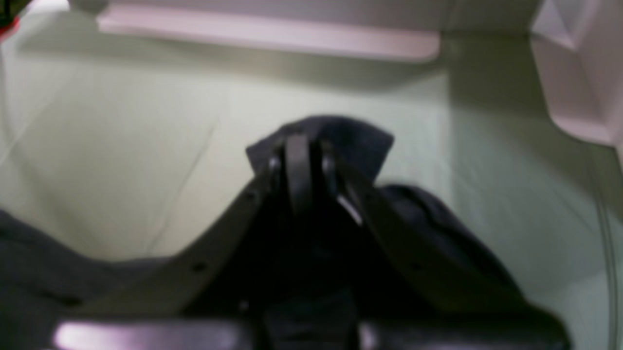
What's nearer the camera in this picture, point (358,211) or the pinkish-white ledge at (267,33)?
Looks like point (358,211).
What's nearer the camera in this picture, point (94,270) or point (74,31)?
Looks like point (94,270).
What's nearer the camera in this picture, point (565,241) or point (500,54)?
Looks like point (565,241).
